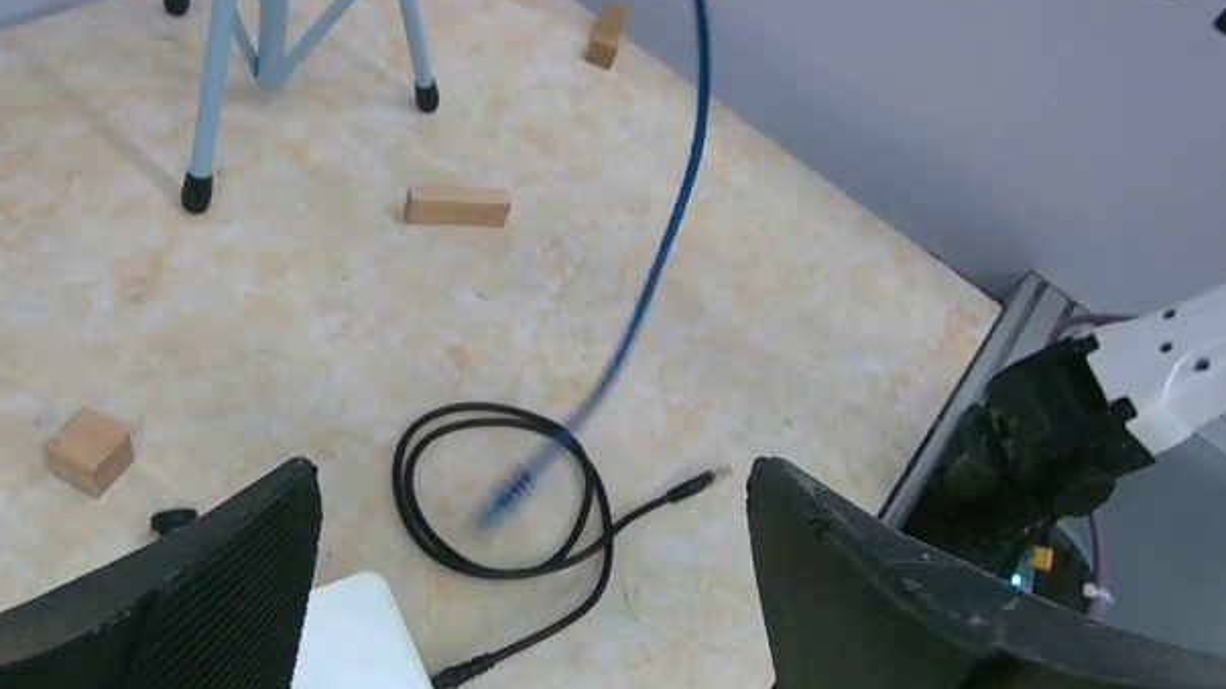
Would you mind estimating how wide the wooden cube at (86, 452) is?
1.5 inches
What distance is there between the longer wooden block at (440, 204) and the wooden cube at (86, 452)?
11.6 inches
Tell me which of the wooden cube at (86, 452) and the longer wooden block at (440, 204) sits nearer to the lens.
the wooden cube
